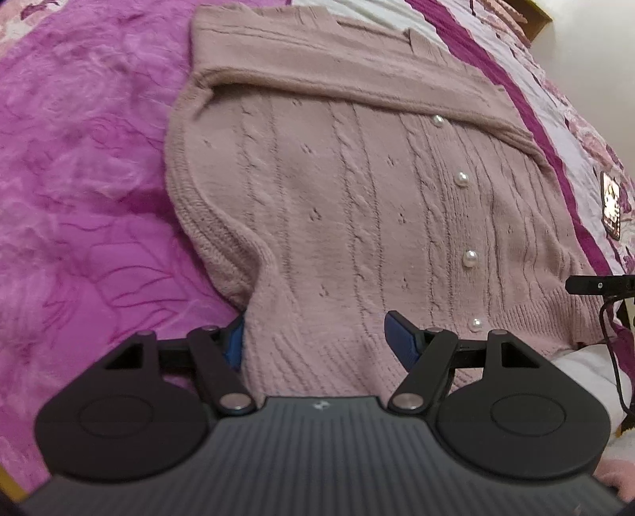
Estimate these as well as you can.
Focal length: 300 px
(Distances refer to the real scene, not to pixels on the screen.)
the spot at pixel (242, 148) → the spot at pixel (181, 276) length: 91 mm
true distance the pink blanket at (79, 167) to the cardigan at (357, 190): 185 mm
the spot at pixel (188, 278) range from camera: 131 mm
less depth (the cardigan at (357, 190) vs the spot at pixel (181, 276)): the spot at pixel (181, 276)
